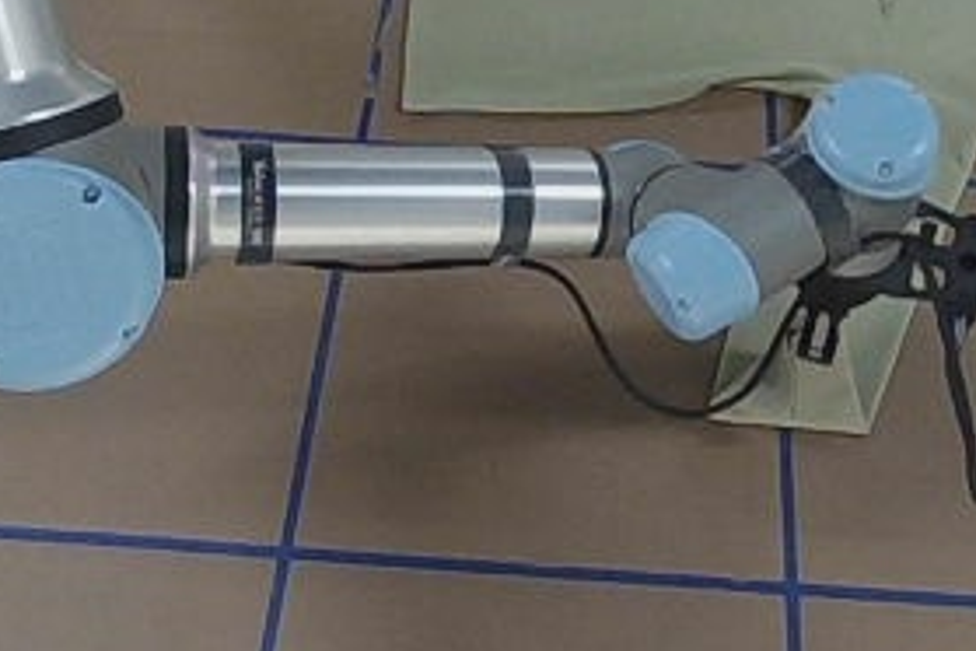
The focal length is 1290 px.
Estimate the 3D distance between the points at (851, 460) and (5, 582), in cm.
68.1
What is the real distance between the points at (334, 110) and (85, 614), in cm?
51.6
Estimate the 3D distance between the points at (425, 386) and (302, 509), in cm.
14.3
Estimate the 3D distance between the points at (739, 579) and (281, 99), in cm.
63.2
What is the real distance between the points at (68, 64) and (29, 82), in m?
0.025
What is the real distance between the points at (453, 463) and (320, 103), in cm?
40.7
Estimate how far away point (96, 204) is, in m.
0.596
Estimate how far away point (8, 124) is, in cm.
59.1
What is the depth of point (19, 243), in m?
0.586
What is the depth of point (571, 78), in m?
1.296
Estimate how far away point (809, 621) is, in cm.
99.1
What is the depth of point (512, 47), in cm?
131.8
